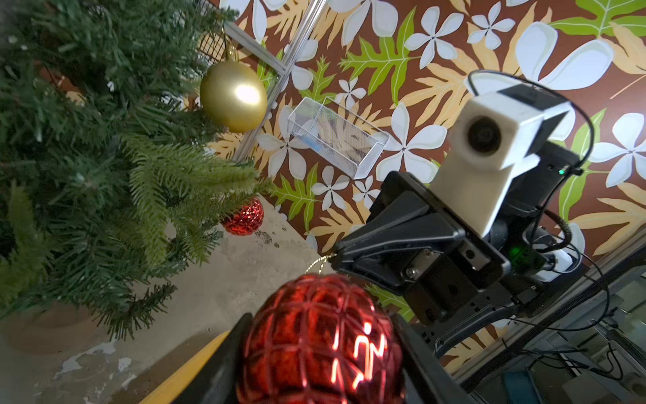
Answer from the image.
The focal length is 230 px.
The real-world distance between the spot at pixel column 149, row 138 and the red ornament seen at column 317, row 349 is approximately 22 centimeters.
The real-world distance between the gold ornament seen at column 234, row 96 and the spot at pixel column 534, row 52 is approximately 73 centimeters.
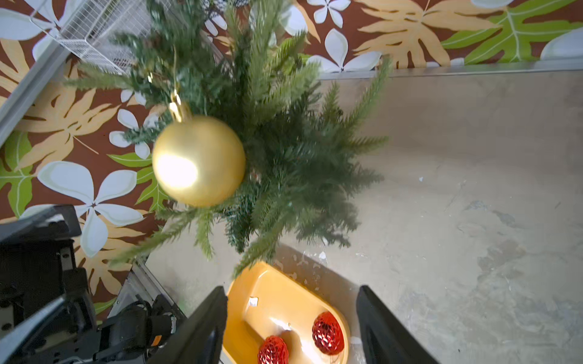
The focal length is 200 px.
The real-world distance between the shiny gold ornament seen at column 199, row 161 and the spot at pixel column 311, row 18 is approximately 53 centimeters.
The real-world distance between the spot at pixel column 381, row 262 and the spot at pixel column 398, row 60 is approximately 44 centimeters.
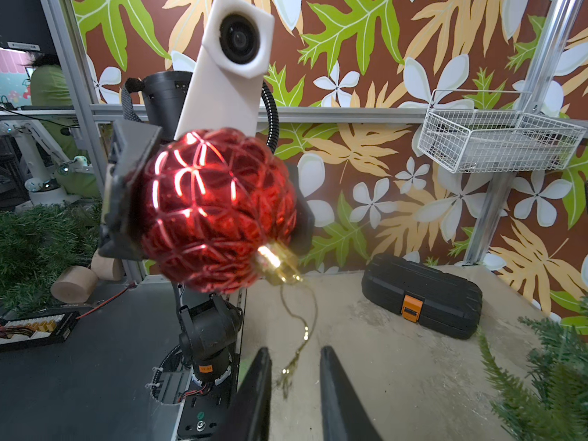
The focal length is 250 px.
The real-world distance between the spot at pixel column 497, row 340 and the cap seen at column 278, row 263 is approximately 67 centimeters.
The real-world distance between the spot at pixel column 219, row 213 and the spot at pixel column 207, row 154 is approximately 2 centimeters.
